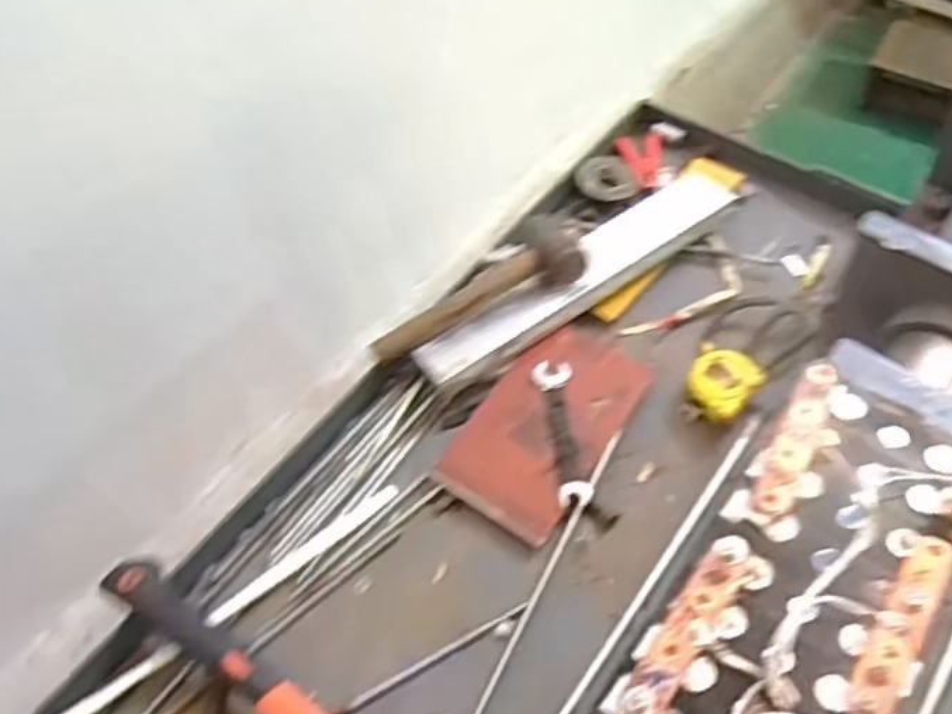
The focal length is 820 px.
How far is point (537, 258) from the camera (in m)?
0.856
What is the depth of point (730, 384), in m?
0.829
